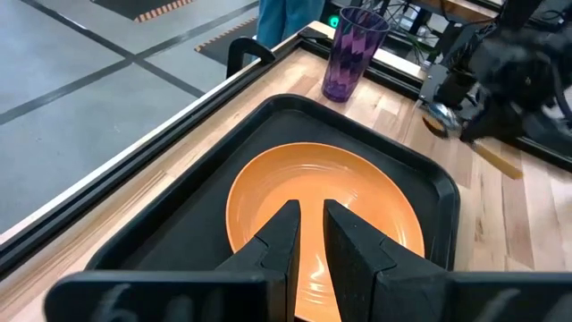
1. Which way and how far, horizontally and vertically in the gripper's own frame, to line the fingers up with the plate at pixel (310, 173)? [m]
It's 0.022 metres right and 0.104 metres down.
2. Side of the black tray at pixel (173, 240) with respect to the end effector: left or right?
From what I can see, left.
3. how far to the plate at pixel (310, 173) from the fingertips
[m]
The gap is 0.321 metres.
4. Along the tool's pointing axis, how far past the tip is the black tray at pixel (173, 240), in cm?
Estimated 18.4 centimetres.
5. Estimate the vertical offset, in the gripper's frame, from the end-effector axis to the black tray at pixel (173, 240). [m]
Move 0.140 metres down.
